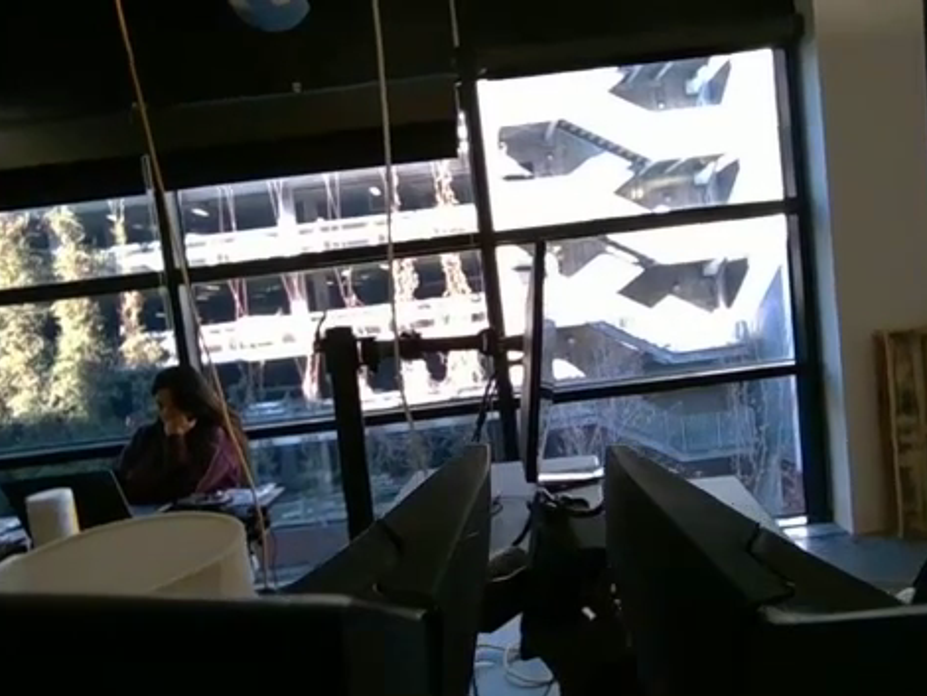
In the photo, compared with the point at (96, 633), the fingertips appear higher.
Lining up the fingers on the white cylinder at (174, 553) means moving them 0.23 meters to the left and 0.23 meters down.
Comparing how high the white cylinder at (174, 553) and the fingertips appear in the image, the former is lower.
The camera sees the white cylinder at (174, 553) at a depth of 0.45 meters.
